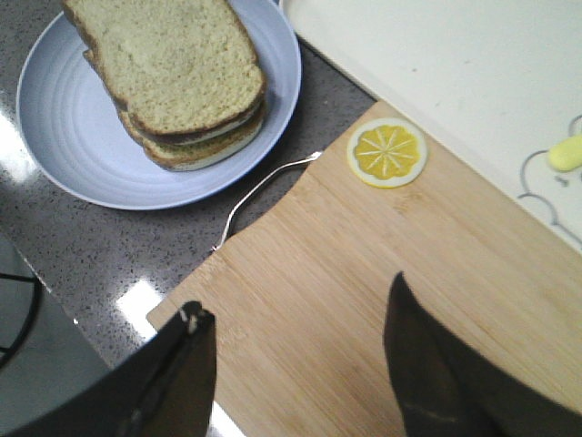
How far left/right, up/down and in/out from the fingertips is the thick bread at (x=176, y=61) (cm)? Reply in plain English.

Move the gripper 8.6 centimeters left, 5.6 centimeters up and 24.5 centimeters forward.

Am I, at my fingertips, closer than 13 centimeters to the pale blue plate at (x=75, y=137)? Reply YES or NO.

NO

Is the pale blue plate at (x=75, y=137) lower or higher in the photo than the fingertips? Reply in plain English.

The pale blue plate at (x=75, y=137) is higher in the photo.

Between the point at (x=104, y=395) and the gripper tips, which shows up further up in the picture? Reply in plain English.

In the picture, the gripper tips appear further up.

